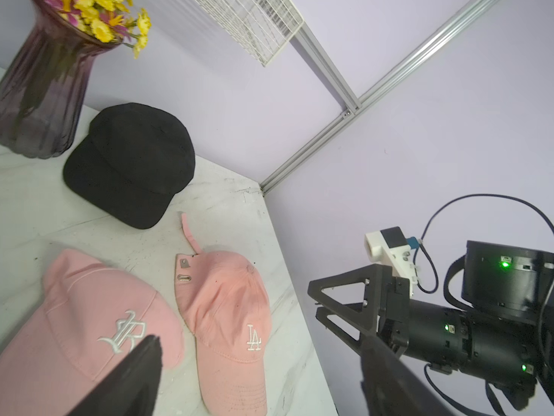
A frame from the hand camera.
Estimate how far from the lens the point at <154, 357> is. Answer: 0.088 m.
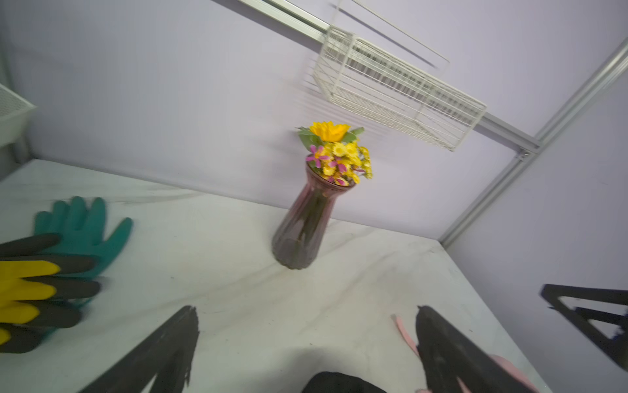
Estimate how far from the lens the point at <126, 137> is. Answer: 0.463 m.
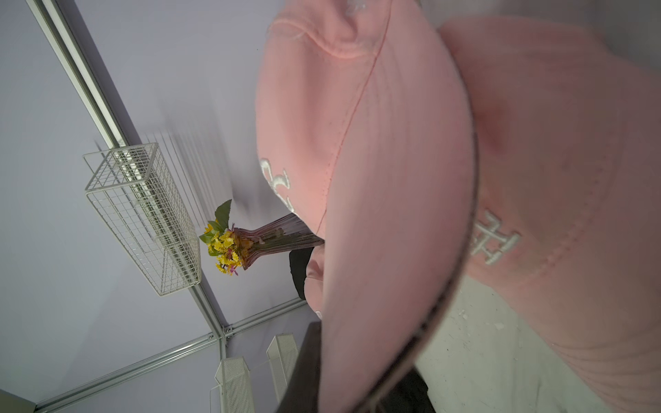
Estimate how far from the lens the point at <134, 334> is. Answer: 0.743 m.
